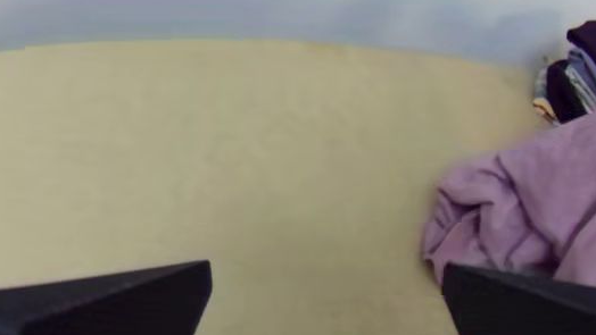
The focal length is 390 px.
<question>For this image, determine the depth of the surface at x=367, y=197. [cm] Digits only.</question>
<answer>34.2</answer>
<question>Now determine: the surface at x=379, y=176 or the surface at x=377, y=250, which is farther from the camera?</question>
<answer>surface at x=379, y=176</answer>
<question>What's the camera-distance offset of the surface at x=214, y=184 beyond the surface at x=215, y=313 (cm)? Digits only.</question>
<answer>6.1</answer>
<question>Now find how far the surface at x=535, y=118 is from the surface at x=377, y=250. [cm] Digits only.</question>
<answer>38.2</answer>
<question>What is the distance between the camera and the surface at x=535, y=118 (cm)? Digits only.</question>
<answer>51.2</answer>
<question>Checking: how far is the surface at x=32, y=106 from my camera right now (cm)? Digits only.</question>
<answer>30.7</answer>
